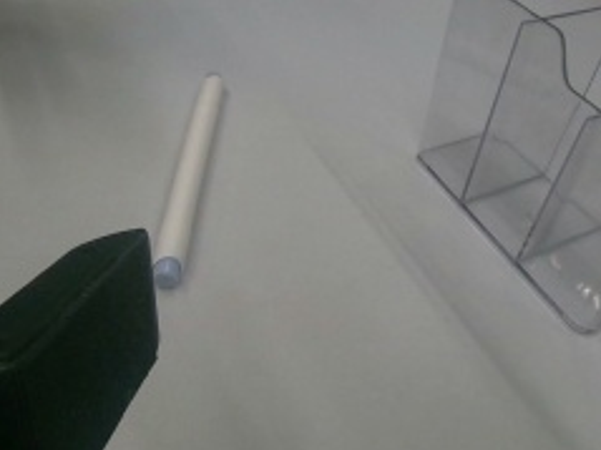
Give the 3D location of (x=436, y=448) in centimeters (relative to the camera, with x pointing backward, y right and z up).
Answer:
(-18.4, 4.6, -7.6)

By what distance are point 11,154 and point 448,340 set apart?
0.22m

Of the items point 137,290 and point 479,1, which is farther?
point 479,1

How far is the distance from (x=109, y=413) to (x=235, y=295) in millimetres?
147

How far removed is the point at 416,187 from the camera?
27.6 centimetres

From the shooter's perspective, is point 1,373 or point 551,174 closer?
point 1,373

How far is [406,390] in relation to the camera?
19.8cm

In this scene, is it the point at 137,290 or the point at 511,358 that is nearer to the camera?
the point at 137,290

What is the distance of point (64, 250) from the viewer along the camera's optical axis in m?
0.23

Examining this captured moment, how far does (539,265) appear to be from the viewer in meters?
0.23

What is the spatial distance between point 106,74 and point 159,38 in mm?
51

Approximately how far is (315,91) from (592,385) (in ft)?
0.71

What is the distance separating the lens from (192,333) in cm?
21.0

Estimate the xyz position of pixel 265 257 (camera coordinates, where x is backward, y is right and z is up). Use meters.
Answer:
(-0.238, -0.015, -0.014)

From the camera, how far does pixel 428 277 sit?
23.5 centimetres

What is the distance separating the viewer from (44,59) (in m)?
0.33

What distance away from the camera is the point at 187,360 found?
0.20 metres

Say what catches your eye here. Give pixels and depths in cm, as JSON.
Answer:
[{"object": "marker", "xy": [187, 174], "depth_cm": 26.0}]
